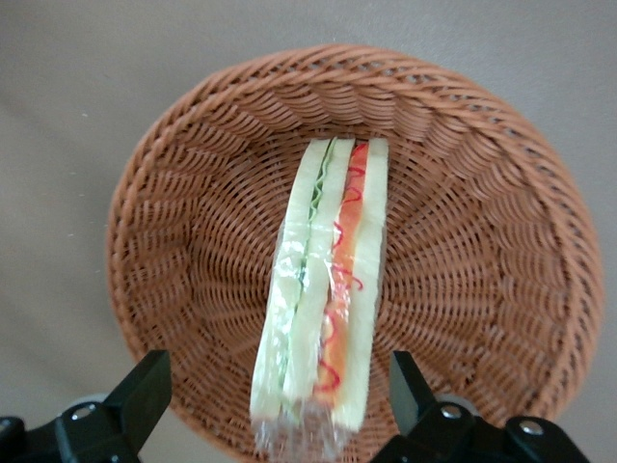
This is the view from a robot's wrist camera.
Which side of the fingers is the basket seen at (174, 241) on, and how far over?
Options: 8.5cm right | 8.5cm left
=> 8.5cm left
What is the vertical displacement of the basket seen at (174, 241) from the gripper axis in the gripper's own frame?
Options: 3.1cm down | 3.1cm up
=> 3.1cm up
In this picture, how far from the camera is the basket seen at (174, 241)?
Options: 55.8cm | 117.7cm | 26.5cm
=> 26.5cm
